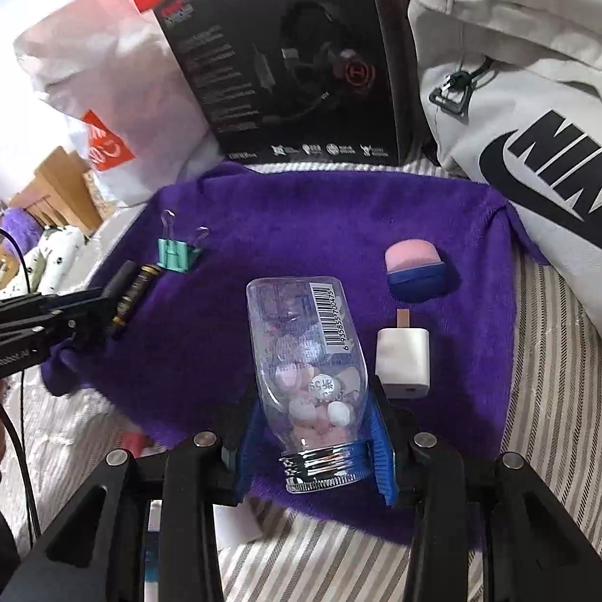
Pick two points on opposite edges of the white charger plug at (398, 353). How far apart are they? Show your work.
True size ≈ 2.5 cm
Edges: (376, 354), (429, 353)
Size in the image = √((429 − 376)² + (354 − 353)²) = 53 px
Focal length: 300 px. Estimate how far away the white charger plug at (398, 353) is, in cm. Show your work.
Distance = focal length × true size ÷ size in the image = 300 × 2.5 ÷ 53 = 14.2 cm
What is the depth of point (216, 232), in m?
0.26
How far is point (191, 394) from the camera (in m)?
0.18
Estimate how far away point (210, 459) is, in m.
0.07
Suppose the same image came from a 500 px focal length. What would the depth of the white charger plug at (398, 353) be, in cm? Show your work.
Distance = focal length × true size ÷ size in the image = 500 × 2.5 ÷ 53 = 23.6 cm
